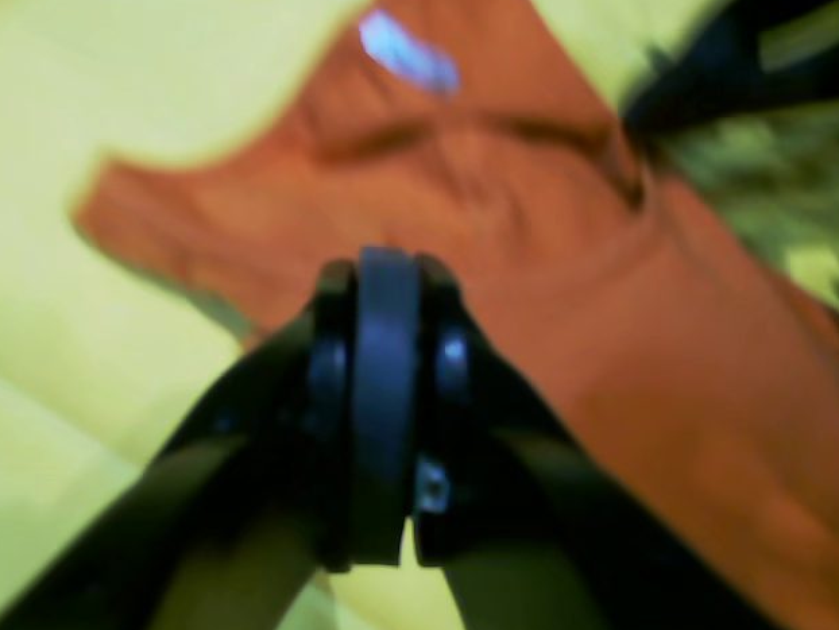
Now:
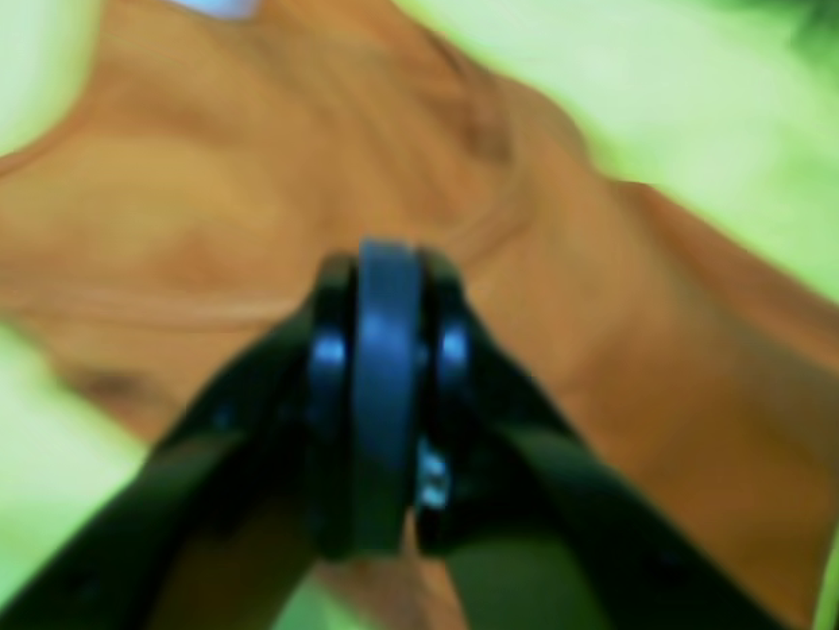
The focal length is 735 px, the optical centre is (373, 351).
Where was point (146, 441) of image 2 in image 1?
hidden
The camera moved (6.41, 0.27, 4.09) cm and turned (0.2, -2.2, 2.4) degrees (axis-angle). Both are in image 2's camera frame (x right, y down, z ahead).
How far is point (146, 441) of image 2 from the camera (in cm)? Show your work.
In image 1: hidden, so can't triangulate
Estimated depth: about 18.1 cm
